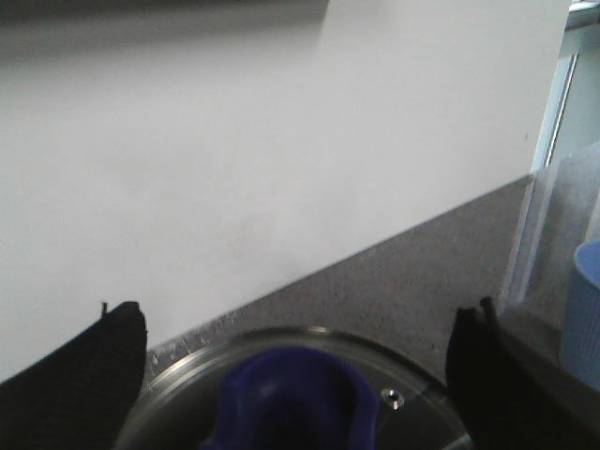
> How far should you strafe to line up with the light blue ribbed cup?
Right: 223 mm.
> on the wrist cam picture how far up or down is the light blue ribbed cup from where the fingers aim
Down: 158 mm.
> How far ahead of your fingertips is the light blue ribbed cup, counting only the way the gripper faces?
206 mm.
